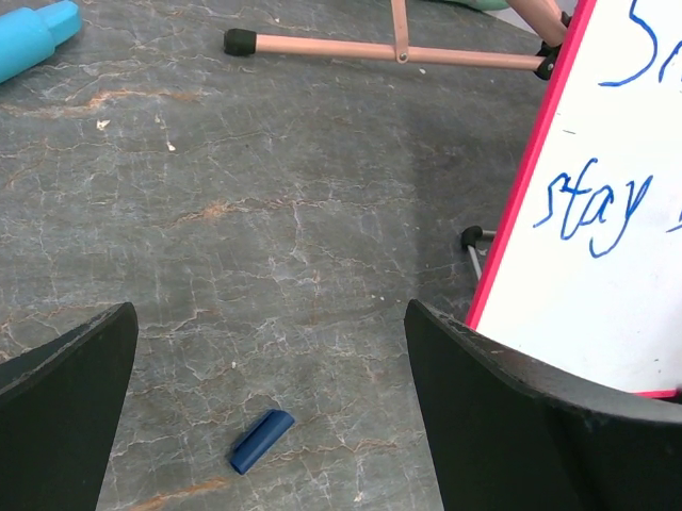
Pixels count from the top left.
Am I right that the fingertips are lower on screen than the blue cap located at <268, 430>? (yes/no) No
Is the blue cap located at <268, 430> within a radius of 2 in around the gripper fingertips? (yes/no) No
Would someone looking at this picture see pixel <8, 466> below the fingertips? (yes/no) Yes
